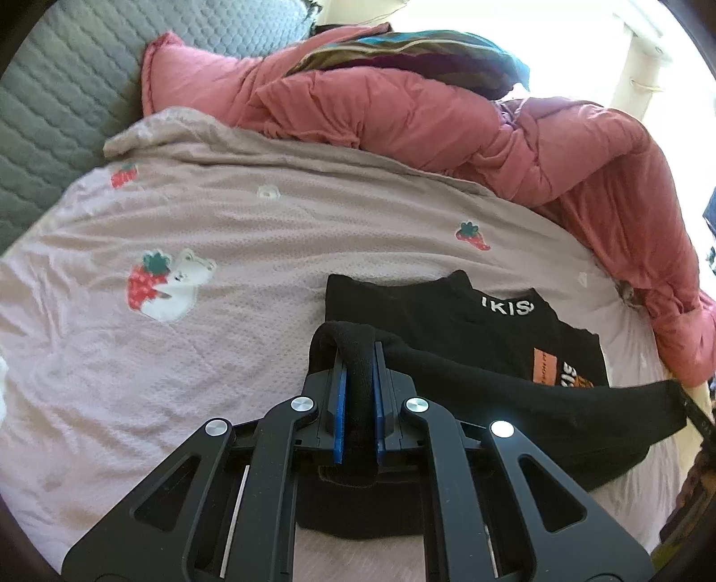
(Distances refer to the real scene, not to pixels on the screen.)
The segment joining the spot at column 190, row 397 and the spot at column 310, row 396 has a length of 0.149 m.
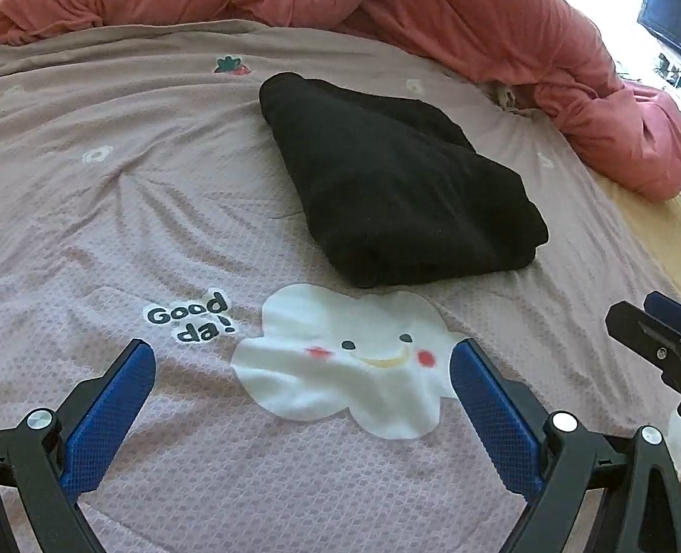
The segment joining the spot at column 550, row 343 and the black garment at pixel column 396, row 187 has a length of 0.161 m.
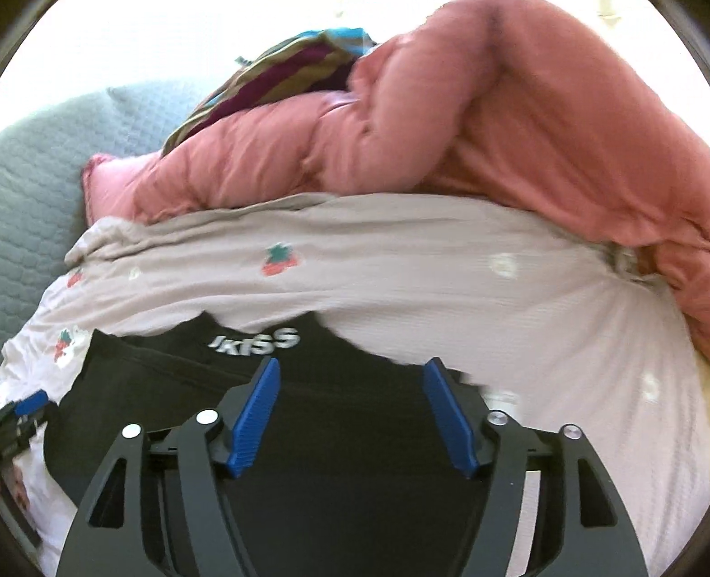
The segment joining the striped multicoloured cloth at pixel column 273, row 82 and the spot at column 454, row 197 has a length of 0.393 m.
